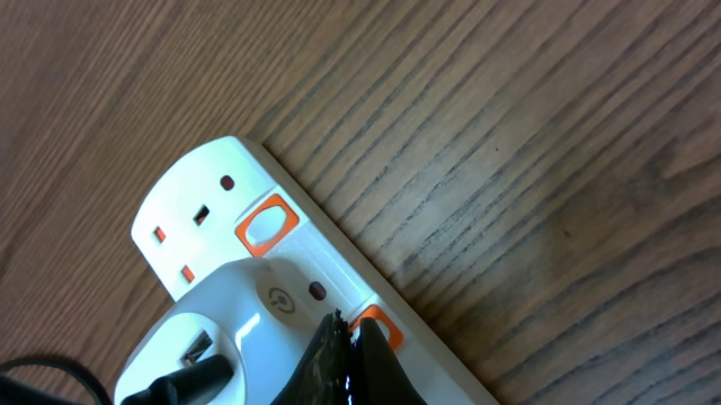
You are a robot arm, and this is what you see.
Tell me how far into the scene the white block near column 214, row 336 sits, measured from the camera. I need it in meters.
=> The camera is 0.095 meters from the white block near column 214, row 336.
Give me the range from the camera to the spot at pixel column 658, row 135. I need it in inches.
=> Depth: 4.3 inches.
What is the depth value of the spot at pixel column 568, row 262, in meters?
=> About 0.117 meters from the camera.
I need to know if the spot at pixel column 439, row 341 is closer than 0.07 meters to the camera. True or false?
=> false
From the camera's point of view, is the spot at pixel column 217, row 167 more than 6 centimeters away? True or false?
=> true
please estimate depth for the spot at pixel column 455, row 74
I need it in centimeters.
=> The camera is 13.2 centimeters from the spot at pixel column 455, row 74.
